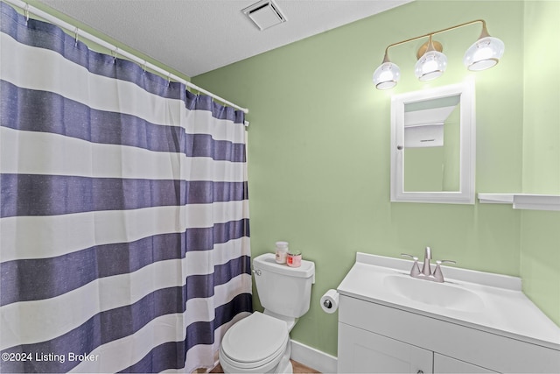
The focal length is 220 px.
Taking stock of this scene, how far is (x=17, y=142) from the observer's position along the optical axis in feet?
2.64

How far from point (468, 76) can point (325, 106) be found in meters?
0.76

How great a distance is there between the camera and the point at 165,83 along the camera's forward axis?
1.29 m

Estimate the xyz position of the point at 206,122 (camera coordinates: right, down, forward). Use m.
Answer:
(-0.50, -0.44, 1.49)

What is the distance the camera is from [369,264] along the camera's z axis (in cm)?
136

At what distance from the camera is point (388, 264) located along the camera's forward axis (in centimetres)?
130

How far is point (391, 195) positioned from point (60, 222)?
1.60 meters

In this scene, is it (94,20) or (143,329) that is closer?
(143,329)

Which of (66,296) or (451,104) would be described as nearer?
(66,296)

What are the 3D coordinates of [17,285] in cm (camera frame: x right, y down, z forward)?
(-97, 37, 81)

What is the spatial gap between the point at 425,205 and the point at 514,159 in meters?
0.43

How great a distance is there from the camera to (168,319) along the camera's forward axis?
1305 millimetres

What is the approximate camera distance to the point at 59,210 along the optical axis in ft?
2.87

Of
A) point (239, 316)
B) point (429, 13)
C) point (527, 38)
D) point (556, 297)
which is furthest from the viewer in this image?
point (239, 316)

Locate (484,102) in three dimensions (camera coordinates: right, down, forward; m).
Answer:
(1.04, -0.43, 1.10)

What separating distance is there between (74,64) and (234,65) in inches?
48.4

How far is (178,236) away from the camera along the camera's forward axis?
132cm

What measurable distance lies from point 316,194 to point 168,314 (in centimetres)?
120

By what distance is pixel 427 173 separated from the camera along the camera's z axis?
121 centimetres

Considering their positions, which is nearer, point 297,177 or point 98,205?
point 98,205

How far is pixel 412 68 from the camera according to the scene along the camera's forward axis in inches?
49.4

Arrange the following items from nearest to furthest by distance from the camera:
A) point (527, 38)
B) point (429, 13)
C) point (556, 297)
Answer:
point (556, 297), point (527, 38), point (429, 13)

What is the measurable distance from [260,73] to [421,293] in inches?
73.5
